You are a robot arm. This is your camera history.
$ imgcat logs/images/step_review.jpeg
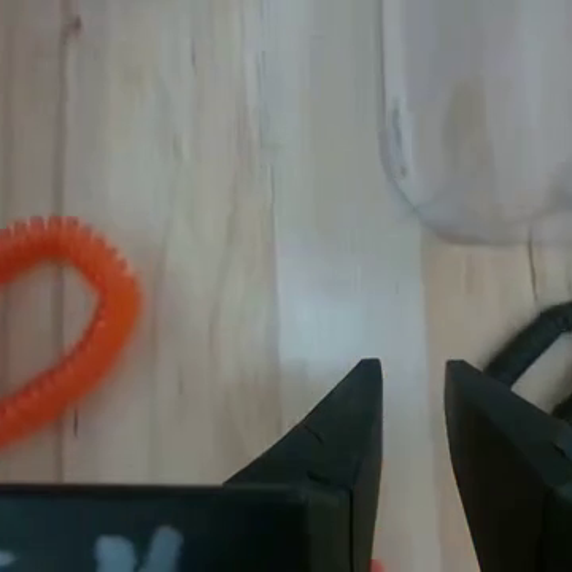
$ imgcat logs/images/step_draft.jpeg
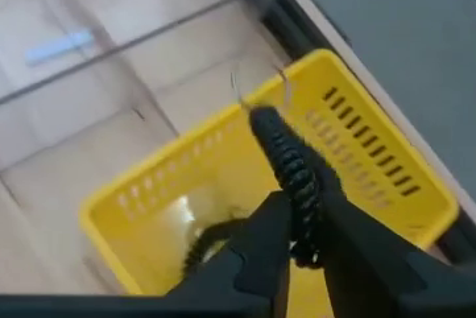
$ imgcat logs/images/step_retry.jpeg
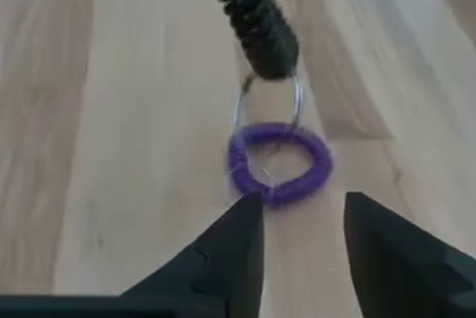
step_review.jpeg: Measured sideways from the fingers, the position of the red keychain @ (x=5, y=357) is 10 centimetres left.
